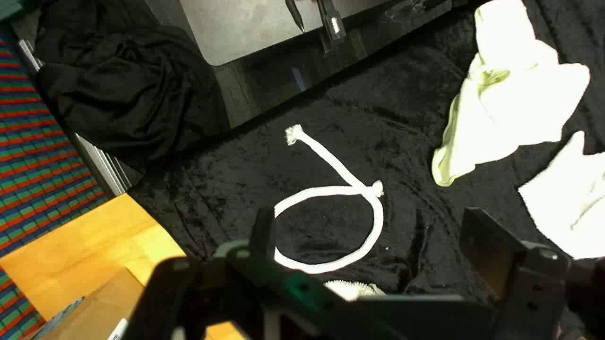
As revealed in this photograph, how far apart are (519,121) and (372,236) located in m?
0.27

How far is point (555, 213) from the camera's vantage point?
0.54 meters

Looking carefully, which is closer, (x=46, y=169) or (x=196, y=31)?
(x=196, y=31)

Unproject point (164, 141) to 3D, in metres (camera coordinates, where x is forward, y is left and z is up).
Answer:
(1.409, 0.569, 0.124)

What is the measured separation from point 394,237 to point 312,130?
0.22m

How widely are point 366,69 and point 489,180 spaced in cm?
26.0

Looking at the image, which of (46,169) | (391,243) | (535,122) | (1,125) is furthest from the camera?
(46,169)

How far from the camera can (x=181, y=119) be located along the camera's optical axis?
141.9 centimetres

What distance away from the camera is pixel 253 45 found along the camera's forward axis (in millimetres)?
503

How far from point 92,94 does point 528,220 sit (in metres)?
1.42

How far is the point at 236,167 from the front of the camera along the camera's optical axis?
0.53 meters

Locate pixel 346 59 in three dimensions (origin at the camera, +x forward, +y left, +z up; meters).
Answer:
(1.391, -0.169, 0.453)

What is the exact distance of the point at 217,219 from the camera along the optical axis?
21.60 inches

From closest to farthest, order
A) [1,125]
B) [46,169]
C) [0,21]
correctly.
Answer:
[1,125] → [46,169] → [0,21]

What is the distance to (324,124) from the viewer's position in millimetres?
518

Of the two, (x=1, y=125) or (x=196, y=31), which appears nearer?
(x=196, y=31)

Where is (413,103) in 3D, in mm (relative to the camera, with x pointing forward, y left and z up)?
(512, -162, 102)

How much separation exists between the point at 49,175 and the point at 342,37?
3.711 ft

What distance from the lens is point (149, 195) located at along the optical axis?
0.54m

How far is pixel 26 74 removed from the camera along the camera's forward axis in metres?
1.30

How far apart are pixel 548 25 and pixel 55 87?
1535mm

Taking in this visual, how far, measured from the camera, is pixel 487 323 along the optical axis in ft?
0.28

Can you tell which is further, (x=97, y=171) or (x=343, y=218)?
(x=97, y=171)
